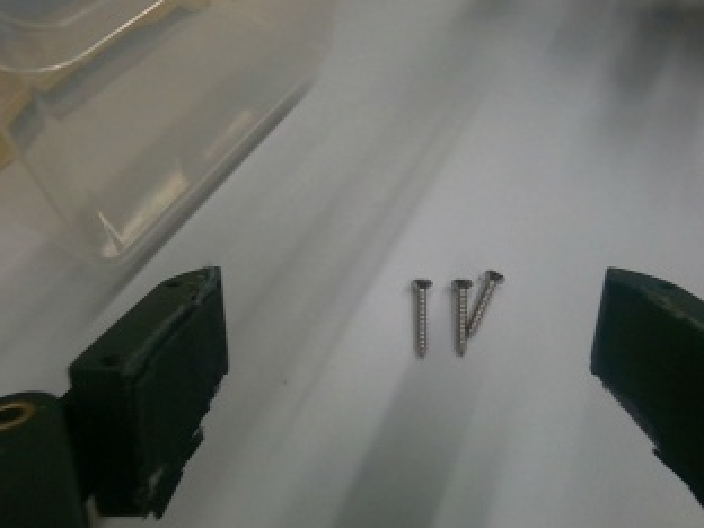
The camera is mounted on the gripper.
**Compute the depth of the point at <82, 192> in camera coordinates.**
I'd estimate 16.8 centimeters.

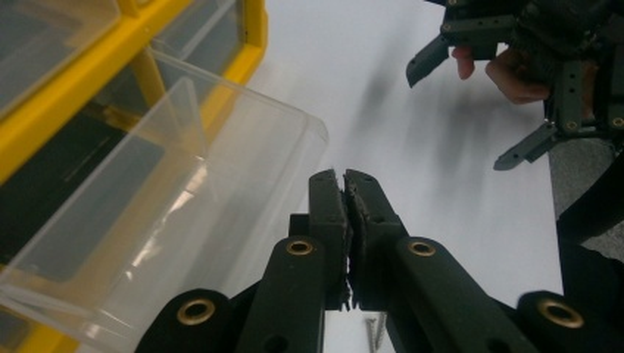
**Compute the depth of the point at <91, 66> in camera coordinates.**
I'd estimate 13.3 centimeters.

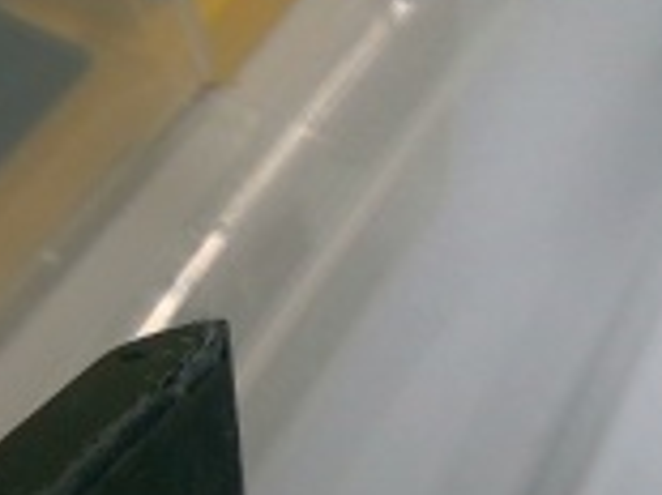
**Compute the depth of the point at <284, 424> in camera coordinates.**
I'd estimate 21.2 centimeters.

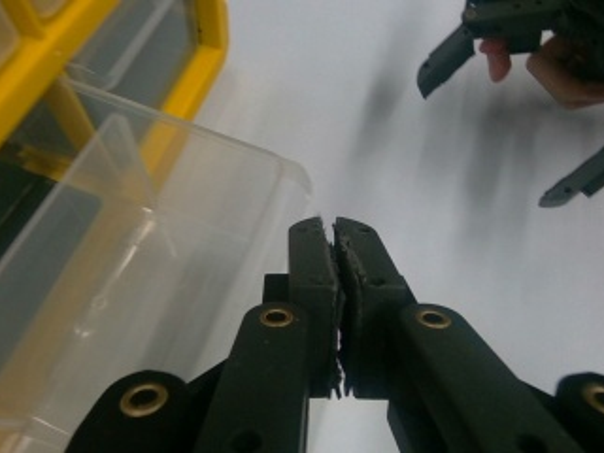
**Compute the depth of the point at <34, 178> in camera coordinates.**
I'd estimate 21.7 centimeters.

